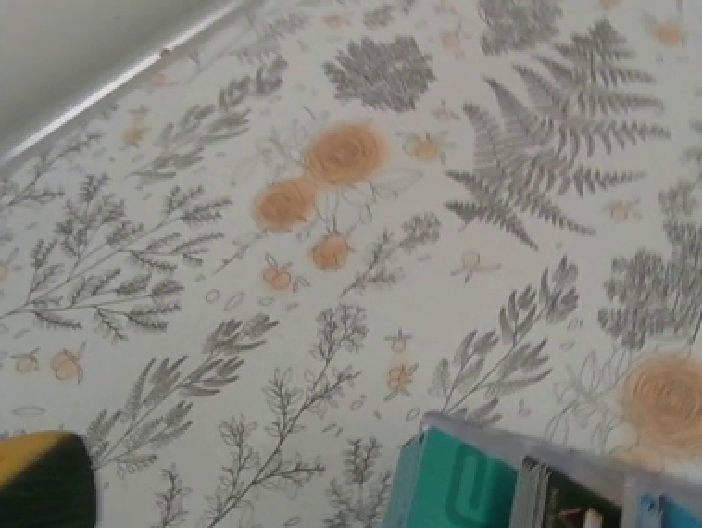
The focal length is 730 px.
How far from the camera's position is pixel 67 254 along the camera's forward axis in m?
0.369

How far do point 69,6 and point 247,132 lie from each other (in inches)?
5.80

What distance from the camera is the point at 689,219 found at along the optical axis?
326 mm

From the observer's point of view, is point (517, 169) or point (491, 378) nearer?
point (491, 378)

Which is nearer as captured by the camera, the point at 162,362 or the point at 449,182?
the point at 162,362

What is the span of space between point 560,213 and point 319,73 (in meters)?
0.159

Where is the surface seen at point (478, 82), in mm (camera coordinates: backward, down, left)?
(-386, -99, -70)

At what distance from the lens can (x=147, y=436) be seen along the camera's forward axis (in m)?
0.317

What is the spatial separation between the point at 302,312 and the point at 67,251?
0.126 metres

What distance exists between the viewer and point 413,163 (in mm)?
366

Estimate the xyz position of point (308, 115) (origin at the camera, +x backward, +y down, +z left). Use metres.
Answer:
(-0.392, -0.080, 0.023)

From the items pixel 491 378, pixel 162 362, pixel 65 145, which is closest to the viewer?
pixel 491 378

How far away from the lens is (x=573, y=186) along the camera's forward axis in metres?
0.345

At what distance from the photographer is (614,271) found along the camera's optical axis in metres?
0.320

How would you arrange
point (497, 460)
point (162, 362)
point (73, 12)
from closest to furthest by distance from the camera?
point (497, 460)
point (162, 362)
point (73, 12)

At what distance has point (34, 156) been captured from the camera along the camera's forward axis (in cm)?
40.5

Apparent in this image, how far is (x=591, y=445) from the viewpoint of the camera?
0.940 feet

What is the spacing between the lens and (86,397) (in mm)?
330

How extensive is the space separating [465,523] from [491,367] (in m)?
0.092

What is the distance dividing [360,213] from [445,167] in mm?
49

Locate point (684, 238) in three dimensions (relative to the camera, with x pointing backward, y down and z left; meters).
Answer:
(-0.323, -0.012, -0.153)

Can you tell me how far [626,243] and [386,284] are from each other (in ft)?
0.367

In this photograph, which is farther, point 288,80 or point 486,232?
point 288,80
